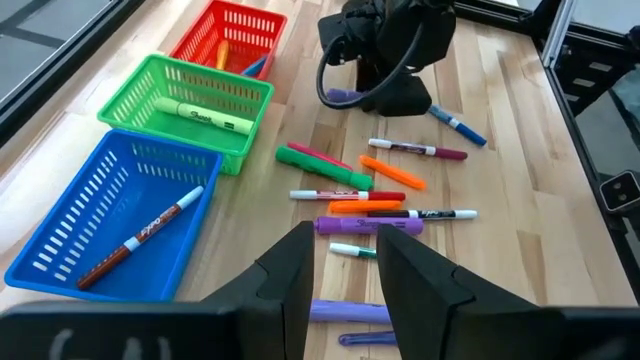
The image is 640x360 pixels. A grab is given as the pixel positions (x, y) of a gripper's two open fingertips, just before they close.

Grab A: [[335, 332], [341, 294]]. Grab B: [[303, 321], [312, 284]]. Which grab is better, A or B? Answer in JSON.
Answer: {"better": "A", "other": "slips"}

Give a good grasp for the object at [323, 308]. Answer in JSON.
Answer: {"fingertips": [[349, 292], [349, 335]]}

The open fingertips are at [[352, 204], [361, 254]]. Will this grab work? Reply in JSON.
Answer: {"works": true}

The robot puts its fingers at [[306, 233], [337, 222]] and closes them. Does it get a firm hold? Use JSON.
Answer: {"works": false, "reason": "finger_hits_object"}

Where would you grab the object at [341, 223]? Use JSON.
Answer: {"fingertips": [[342, 215], [346, 240]]}

